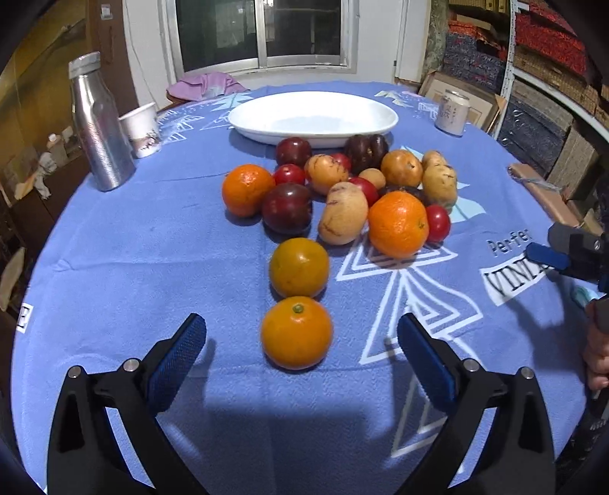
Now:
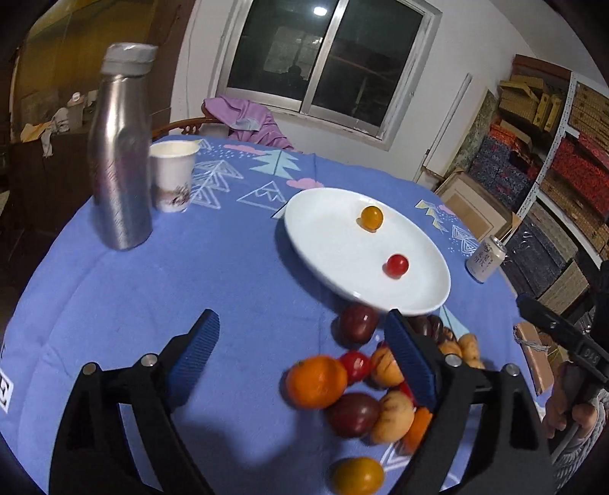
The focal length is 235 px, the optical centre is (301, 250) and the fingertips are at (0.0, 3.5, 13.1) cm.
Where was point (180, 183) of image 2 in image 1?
[148, 130]
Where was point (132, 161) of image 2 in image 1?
[106, 119]
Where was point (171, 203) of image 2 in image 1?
[146, 147]
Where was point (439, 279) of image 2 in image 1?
[382, 116]
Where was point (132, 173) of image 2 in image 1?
[108, 126]
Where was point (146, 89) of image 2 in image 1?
[101, 77]
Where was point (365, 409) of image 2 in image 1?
[292, 192]
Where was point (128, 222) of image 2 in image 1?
[114, 162]
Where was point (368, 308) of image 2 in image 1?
[299, 137]
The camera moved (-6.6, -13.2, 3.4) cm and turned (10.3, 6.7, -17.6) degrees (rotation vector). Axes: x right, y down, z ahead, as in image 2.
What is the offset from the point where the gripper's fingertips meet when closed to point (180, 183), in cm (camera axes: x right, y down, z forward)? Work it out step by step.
In image 1: (148, 130)
Lens distortion: too large to triangulate
Depth ≈ 25.9 cm
Right of the camera ≈ -15.2 cm
Down from the camera ≈ -8.5 cm
From the fingertips = (right, down, depth) − fingertips = (-15.2, -8.5, 25.9) − (0.0, 3.5, 13.1) = (-15.2, -12.0, 12.8) cm
Would the fingertips close on that exact spot? no
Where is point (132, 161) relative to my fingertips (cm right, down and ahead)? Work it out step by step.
In image 1: (106, 119)
Lens distortion: too large to triangulate
Depth ≈ 16.7 cm
Right of the camera ≈ -15.9 cm
Down from the camera ≈ -8.4 cm
From the fingertips = (right, down, depth) − fingertips = (-15.9, -8.4, 16.7) − (0.0, 3.5, 13.1) = (-15.9, -11.9, 3.6) cm
Would the fingertips close on that exact spot? no
